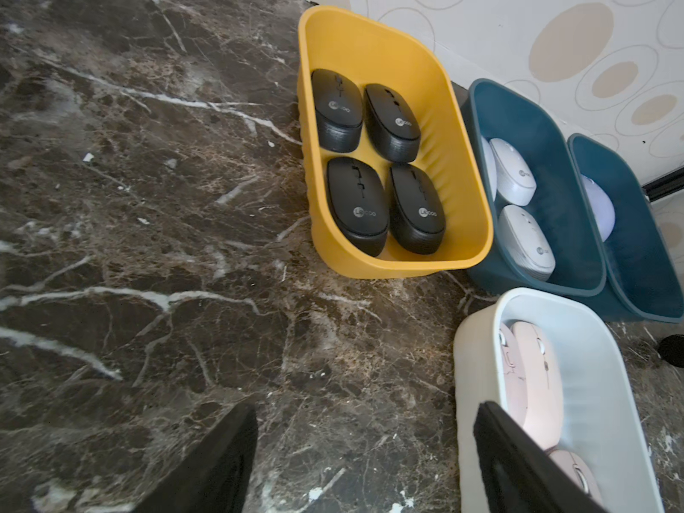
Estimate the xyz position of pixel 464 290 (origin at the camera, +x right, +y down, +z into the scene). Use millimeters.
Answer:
(133, 34, 300)

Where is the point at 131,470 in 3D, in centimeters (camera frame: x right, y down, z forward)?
(-11.7, 11.2, 17.0)

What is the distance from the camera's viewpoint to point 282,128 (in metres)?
0.284

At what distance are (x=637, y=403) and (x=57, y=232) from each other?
23.82 inches

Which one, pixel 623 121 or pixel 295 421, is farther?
pixel 623 121

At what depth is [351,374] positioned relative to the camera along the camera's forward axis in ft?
0.749

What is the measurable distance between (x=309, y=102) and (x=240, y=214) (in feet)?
0.323

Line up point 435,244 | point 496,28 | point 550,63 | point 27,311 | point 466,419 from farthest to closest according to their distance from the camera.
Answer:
point 550,63 → point 496,28 → point 435,244 → point 466,419 → point 27,311

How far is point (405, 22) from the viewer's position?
1.328 feet

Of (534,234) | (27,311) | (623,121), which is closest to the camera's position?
(27,311)

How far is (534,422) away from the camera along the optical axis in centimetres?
24.4

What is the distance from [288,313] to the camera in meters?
0.228

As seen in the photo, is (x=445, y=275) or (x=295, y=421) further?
(x=445, y=275)

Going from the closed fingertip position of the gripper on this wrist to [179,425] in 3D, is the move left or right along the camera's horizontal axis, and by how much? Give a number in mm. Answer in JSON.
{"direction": "left", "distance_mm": 106}

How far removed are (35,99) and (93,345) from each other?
0.561 feet

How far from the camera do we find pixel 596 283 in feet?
0.943

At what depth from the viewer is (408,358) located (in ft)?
0.820

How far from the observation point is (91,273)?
195 mm

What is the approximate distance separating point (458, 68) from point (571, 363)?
42.5 centimetres

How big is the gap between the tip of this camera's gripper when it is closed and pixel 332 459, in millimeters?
139

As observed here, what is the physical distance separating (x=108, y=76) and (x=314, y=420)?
0.975 ft

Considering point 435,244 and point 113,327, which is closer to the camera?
point 113,327

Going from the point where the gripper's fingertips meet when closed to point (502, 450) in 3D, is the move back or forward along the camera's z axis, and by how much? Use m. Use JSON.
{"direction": "back", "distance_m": 0.021}

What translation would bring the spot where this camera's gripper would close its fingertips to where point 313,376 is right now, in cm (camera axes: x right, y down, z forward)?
(-2.8, 3.4, 12.4)

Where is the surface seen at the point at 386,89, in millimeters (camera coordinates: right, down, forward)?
(51, -177, 324)

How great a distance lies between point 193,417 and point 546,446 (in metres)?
0.295

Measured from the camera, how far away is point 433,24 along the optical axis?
15.87 inches
